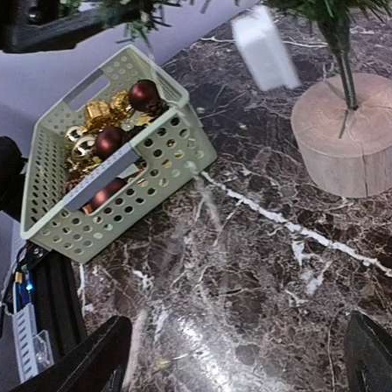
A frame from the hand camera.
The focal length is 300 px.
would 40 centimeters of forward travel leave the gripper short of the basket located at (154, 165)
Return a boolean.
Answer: false
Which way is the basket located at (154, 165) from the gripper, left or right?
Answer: That's left.
